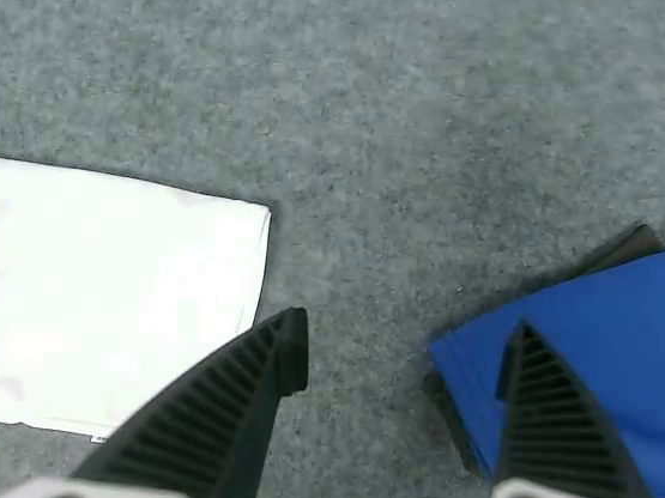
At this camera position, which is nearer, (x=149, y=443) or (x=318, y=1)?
(x=149, y=443)

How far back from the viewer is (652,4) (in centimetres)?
36.9

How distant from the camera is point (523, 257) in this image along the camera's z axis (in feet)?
1.106

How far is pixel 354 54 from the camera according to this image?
13.26 inches

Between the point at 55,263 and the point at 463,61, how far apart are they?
0.891ft

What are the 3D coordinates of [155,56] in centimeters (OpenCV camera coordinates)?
(-10.5, -11.4, 32.1)

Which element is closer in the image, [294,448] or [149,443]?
[149,443]

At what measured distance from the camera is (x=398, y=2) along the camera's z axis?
0.344 m

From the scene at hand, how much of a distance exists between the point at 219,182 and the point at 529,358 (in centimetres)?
24.2

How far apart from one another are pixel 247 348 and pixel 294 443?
8.38 inches

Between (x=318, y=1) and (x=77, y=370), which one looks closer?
(x=77, y=370)

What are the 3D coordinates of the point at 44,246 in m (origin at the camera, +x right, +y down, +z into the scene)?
(-0.155, -0.002, 0.295)

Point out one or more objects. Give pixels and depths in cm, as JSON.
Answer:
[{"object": "folded blue shirt", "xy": [594, 364], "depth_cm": 30.2}]

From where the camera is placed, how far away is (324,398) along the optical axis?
1.030ft

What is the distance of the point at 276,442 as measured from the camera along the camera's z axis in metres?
0.308

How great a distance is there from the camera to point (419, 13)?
34.6 cm

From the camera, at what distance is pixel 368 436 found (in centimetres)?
31.5

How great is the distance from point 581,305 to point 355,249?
0.440 ft
